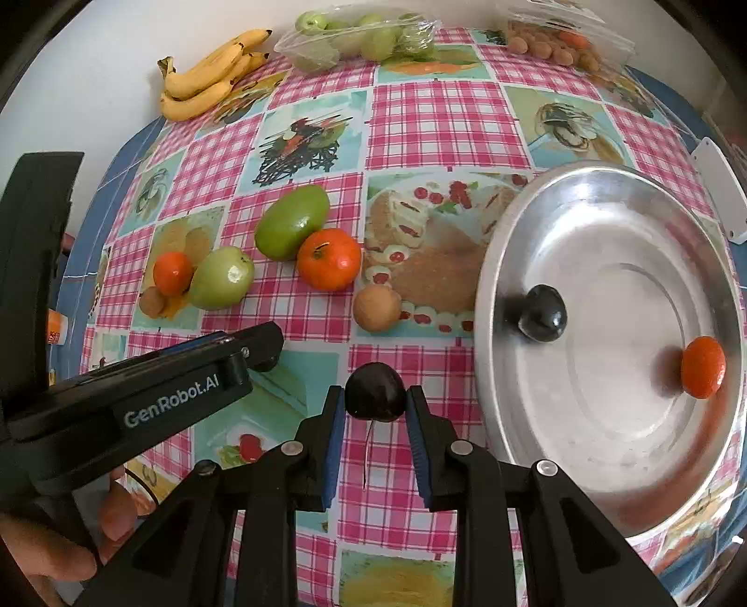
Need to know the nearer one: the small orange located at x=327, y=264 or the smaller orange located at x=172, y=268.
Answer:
The small orange.
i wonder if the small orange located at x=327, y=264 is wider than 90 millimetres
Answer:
No.
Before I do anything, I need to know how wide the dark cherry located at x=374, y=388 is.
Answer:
26 millimetres.
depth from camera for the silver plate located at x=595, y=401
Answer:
123 millimetres.
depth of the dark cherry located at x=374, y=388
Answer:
114 millimetres.
